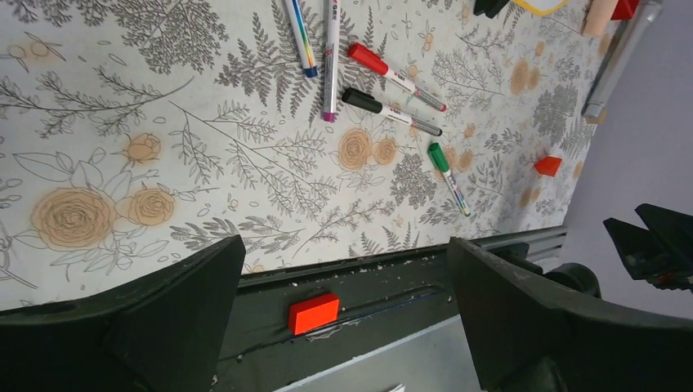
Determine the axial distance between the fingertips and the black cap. 6.9 inches
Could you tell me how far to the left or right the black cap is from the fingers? 0.3 inches right
